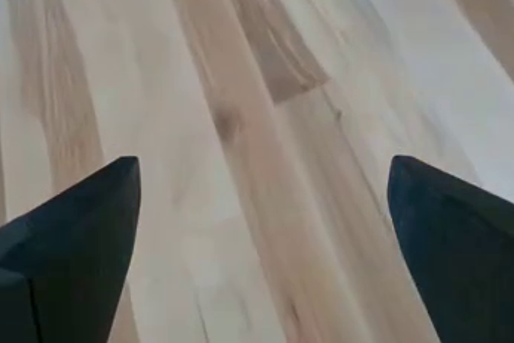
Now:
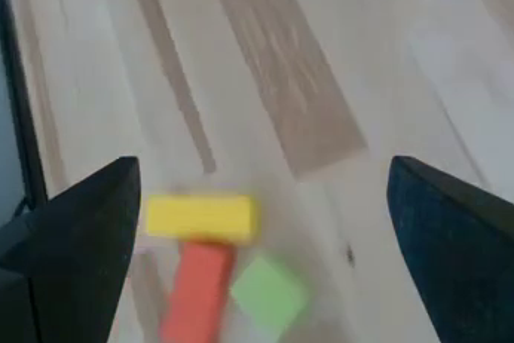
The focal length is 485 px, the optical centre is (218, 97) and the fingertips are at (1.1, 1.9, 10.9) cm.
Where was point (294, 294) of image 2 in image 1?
out of view
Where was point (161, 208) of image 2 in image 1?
out of view
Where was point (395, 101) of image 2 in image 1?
[169, 315]
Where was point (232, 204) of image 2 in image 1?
out of view
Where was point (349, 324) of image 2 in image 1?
out of view
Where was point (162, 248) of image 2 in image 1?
out of view
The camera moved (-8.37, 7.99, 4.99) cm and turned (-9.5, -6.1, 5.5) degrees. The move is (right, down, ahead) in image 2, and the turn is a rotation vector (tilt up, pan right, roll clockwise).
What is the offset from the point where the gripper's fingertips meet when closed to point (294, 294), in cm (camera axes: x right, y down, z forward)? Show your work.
In image 1: out of view, so can't triangulate
Depth ≈ 25.1 cm
Right of the camera = (x - centre x) × depth / focal length = (294 - 218) × 25.1 / 485 = 3.9 cm
Down from the camera = (y - centre y) × depth / focal length = (294 - 97) × 25.1 / 485 = 10.2 cm
From the fingertips = (right, down, depth) - fingertips = (3.9, 10.2, 25.1) - (1.1, 1.9, 10.9) = (2.8, 8.3, 14.2) cm
If I closed now, would that point be between the fingertips? no
